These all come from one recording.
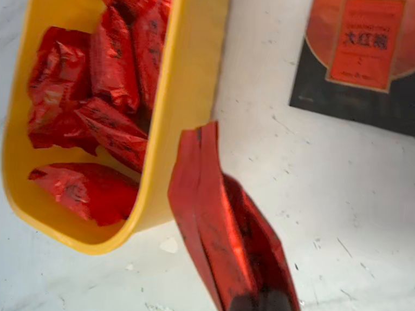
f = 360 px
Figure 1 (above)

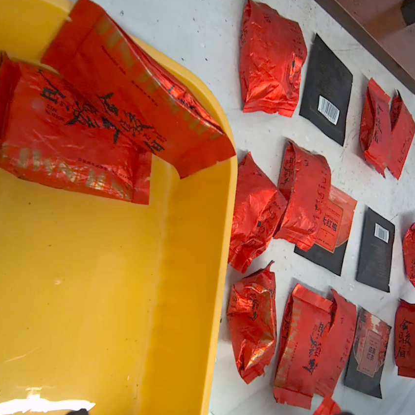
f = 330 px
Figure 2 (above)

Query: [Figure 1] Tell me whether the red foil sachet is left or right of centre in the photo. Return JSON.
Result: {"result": "left"}
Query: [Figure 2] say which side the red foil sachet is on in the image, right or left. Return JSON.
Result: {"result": "right"}
